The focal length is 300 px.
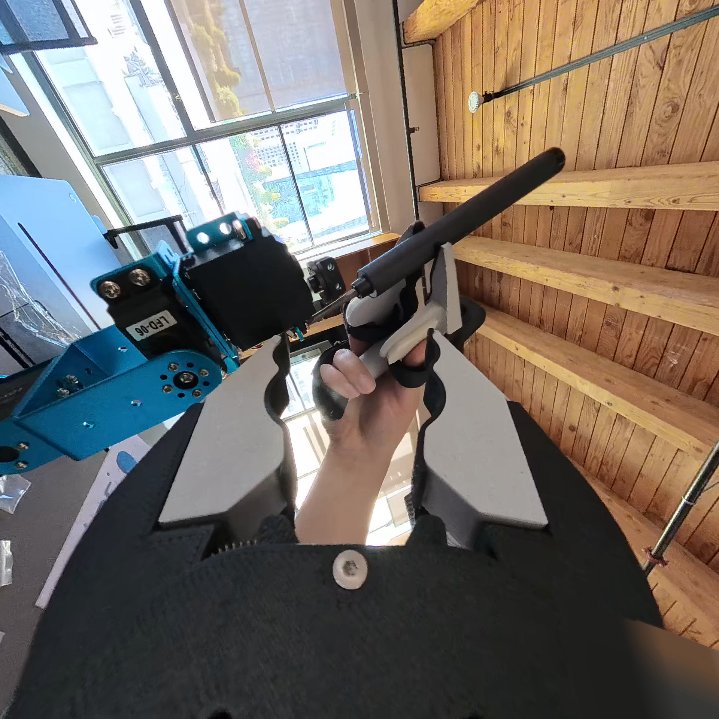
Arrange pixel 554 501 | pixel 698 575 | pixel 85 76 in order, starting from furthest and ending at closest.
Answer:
pixel 85 76
pixel 698 575
pixel 554 501

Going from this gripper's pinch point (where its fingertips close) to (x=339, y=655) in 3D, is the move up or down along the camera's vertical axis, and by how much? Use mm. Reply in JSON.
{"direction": "down", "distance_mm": 55}

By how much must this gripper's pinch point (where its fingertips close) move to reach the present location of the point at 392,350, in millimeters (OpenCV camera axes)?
(22, 9, 39)

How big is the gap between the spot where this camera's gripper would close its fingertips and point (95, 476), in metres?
0.50

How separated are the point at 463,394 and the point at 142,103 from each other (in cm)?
372.0

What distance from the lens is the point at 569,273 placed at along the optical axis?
1.93 meters

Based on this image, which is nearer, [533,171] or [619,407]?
[533,171]

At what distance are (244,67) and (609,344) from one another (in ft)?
12.18

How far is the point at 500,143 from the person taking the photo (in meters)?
2.40

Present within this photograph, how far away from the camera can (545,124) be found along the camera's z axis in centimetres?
203.7

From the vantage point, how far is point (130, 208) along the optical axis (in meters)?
2.81

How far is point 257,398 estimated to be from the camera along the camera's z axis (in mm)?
93

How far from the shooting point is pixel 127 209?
2809 mm

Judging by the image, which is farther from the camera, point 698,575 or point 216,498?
point 698,575

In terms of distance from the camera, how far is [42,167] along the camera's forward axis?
2.35 m

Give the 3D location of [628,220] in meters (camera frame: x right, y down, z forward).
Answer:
(1.599, -0.826, 1.791)

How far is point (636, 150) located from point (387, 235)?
2.02 meters

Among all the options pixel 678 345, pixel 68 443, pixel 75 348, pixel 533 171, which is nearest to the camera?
pixel 68 443

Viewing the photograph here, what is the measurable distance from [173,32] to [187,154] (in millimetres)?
809

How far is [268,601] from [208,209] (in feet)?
11.93

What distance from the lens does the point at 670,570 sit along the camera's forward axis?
6.904ft

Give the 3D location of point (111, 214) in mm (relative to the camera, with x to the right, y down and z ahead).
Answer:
(-2219, -1303, 2702)

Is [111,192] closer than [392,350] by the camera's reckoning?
No

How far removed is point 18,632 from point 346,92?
3.80m

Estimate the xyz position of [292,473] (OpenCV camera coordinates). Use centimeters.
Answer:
(-1.7, 3.0, 7.8)

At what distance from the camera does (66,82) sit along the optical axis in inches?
92.08

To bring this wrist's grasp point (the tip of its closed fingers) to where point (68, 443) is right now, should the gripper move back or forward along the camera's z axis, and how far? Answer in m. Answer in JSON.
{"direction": "back", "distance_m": 0.034}
